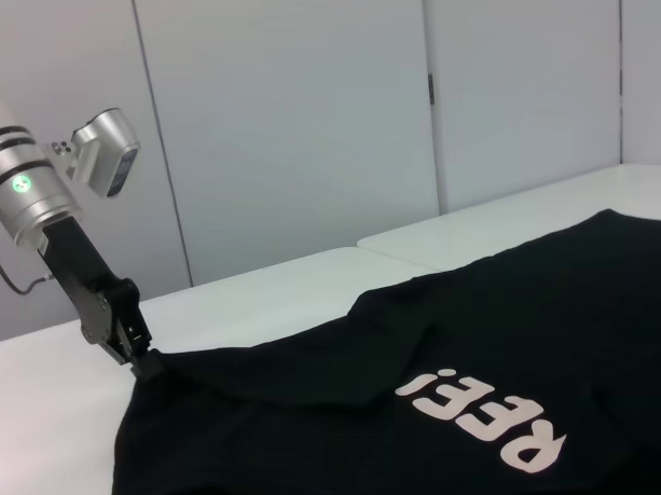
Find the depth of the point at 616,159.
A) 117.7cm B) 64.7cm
A)
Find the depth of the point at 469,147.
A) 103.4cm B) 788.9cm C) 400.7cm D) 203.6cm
A)
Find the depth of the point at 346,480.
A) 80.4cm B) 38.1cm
B)
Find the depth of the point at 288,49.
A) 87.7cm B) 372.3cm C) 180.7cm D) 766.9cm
A)
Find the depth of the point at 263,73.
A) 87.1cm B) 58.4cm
A)
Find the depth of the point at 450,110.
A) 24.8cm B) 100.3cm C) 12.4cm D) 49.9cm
B)
